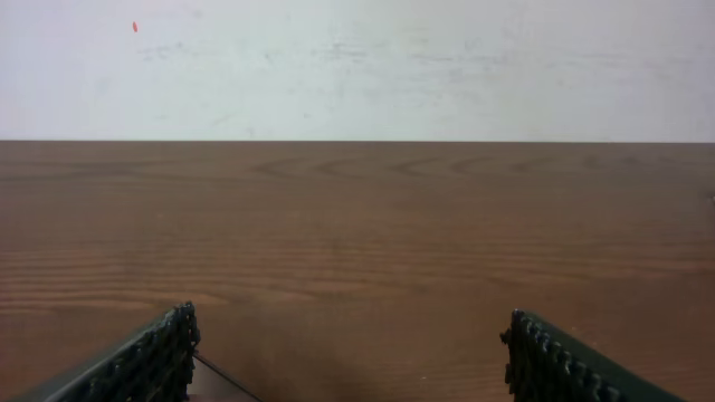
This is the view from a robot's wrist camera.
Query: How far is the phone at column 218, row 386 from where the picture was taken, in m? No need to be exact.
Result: 0.25 meters.
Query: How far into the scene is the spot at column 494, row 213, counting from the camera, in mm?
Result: 460 millimeters.
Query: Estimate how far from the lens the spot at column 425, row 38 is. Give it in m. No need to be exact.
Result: Its depth is about 0.56 meters.
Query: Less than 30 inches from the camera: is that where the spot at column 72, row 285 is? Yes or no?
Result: yes
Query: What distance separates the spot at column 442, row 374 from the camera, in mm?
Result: Looks like 268 millimeters.
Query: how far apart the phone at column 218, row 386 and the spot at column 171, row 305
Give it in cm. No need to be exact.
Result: They're about 9 centimeters apart.
